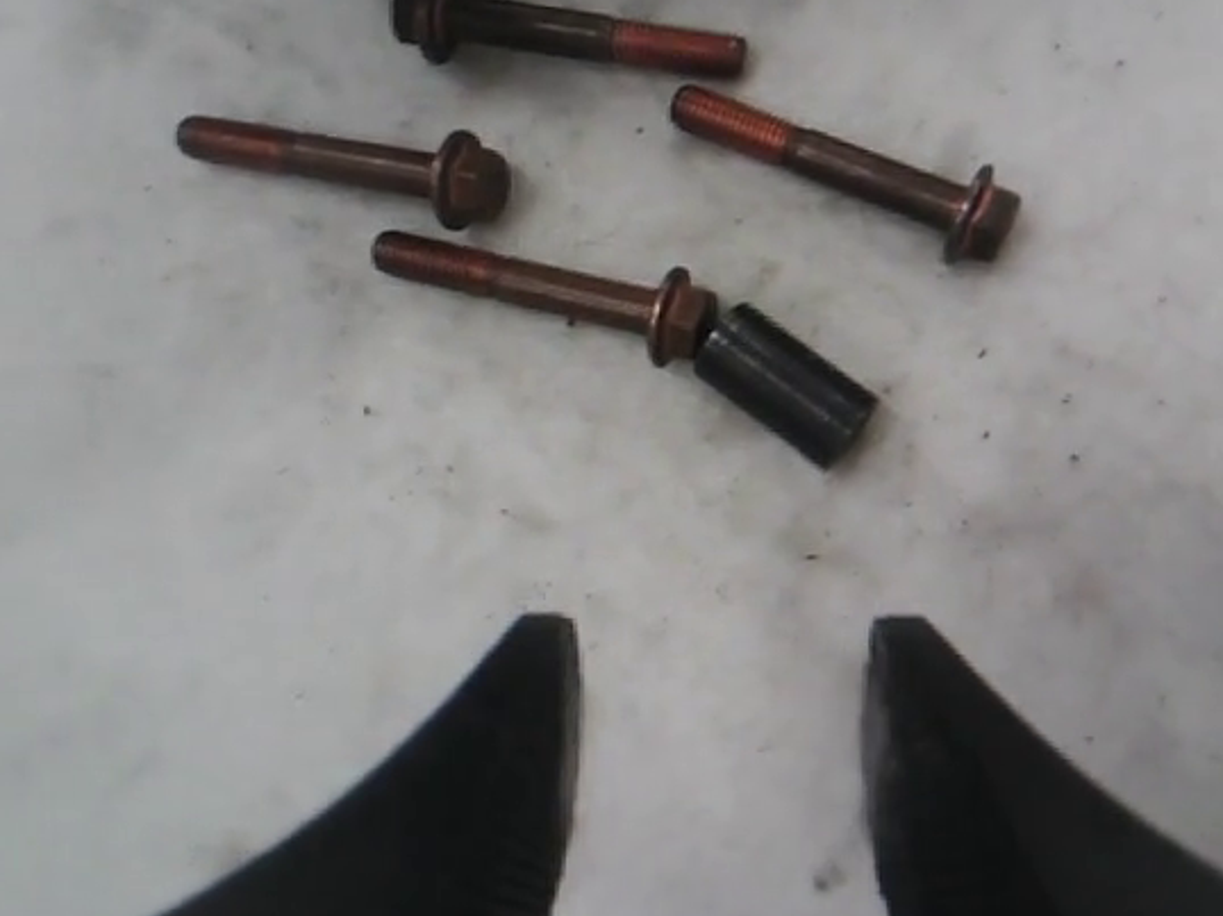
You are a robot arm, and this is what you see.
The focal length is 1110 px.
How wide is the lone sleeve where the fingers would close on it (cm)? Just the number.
1.8

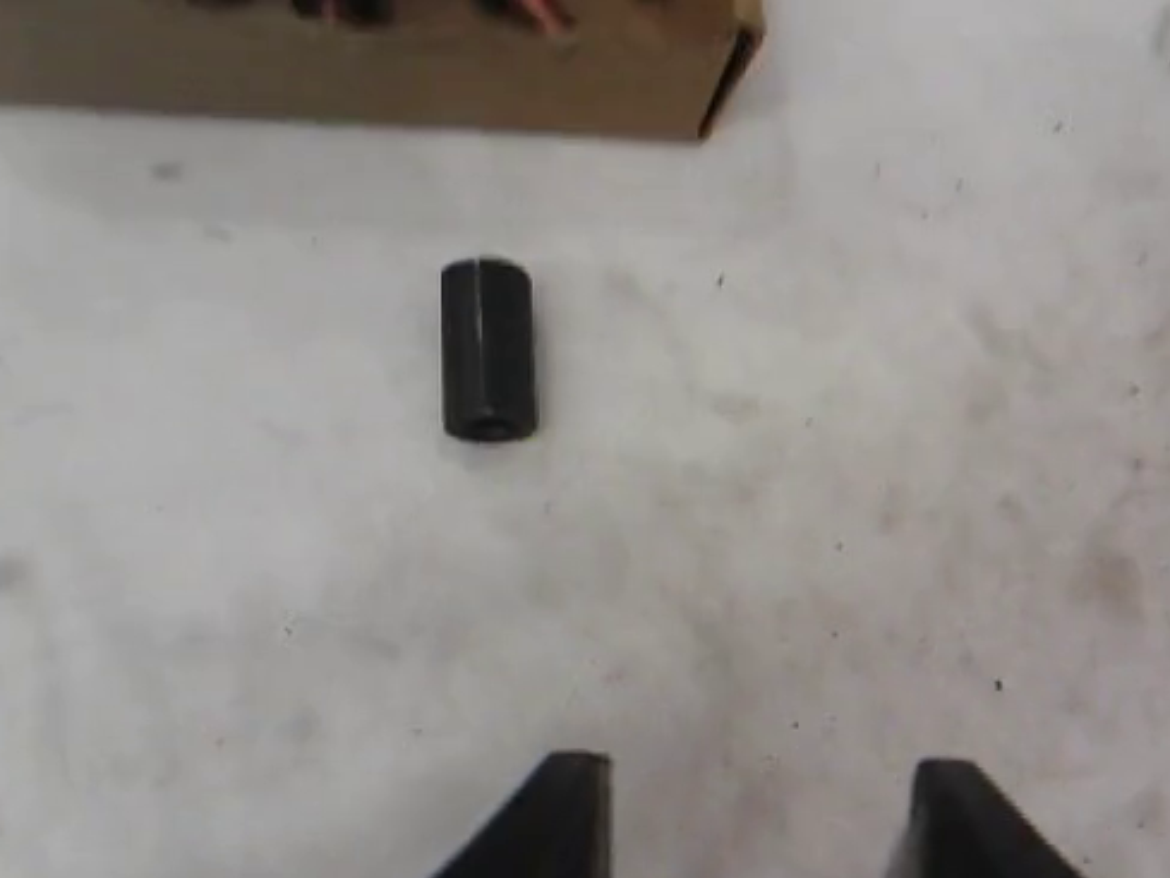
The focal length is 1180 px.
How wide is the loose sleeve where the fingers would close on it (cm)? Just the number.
1.7

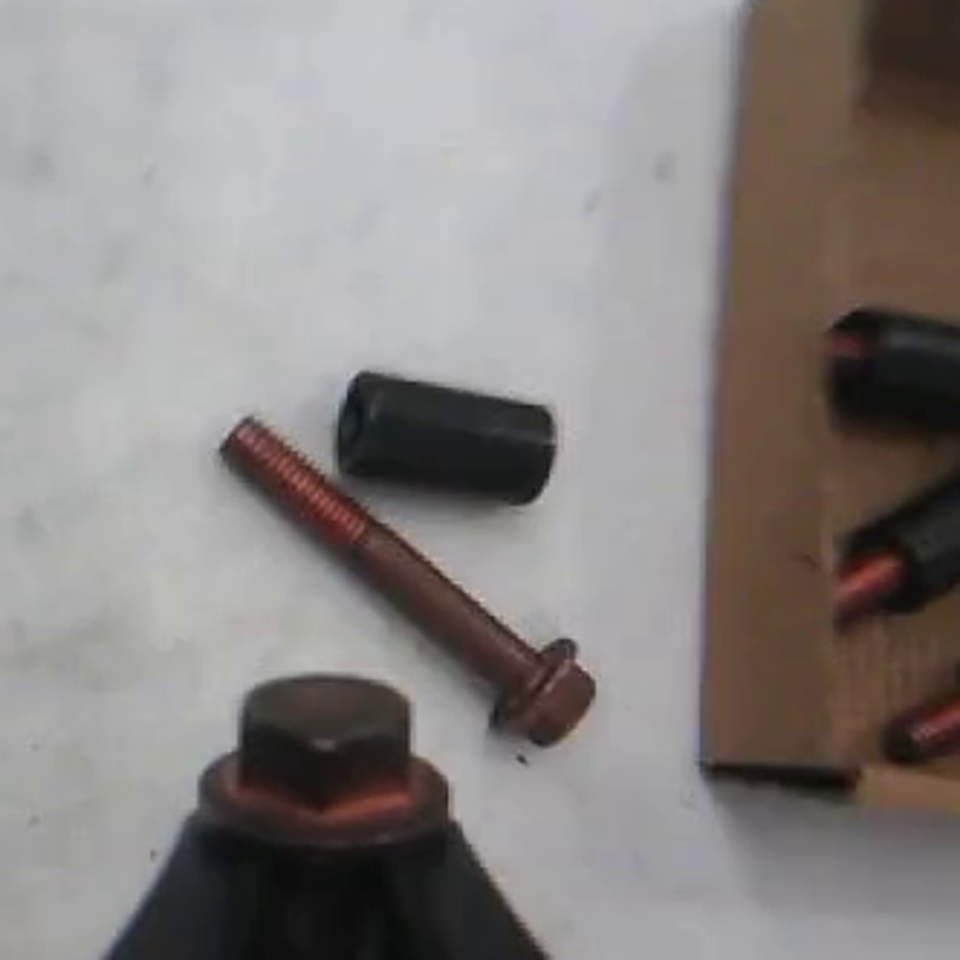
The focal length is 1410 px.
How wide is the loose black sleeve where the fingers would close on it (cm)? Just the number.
1.7

